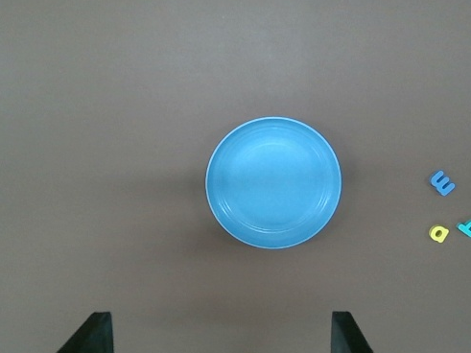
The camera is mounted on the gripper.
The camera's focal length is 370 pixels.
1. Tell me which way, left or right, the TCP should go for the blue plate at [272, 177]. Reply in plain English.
Right, judging by the image.
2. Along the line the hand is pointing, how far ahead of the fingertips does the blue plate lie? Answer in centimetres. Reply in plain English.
Something like 40.1 centimetres.
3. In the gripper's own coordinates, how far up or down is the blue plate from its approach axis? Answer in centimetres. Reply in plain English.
3.0 centimetres up relative to the gripper axis.
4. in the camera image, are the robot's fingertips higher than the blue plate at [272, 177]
No.
